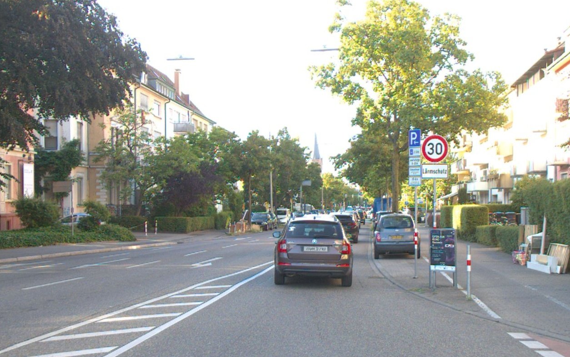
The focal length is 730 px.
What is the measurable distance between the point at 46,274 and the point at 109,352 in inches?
494

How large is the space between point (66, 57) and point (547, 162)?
111ft

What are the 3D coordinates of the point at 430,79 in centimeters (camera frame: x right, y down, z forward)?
(610, -396, 3082)

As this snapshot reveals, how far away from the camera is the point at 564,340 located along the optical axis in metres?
9.32

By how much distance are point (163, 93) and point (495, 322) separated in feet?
225

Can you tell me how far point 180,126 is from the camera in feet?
249

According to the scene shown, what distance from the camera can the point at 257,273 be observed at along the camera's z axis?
19190 mm

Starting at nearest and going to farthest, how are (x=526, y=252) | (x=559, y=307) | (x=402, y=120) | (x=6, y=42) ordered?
(x=559, y=307), (x=526, y=252), (x=6, y=42), (x=402, y=120)

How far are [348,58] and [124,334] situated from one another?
2530cm

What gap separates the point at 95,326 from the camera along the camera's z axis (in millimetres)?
10059

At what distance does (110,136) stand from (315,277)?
43.0m

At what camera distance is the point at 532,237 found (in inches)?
831

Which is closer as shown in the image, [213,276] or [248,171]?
[213,276]

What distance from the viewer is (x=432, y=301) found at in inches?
550

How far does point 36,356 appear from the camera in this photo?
7.94 meters

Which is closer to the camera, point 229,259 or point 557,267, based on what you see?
point 557,267

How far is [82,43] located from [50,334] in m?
19.9

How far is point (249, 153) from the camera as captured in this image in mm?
62237

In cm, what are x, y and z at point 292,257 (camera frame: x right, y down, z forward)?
(17, 157, 1521)

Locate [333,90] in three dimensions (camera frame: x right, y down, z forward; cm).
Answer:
(227, -385, 3399)

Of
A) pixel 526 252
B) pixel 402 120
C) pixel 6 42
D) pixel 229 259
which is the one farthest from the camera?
pixel 402 120

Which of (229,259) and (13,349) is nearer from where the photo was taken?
(13,349)

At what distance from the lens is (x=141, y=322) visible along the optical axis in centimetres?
1045
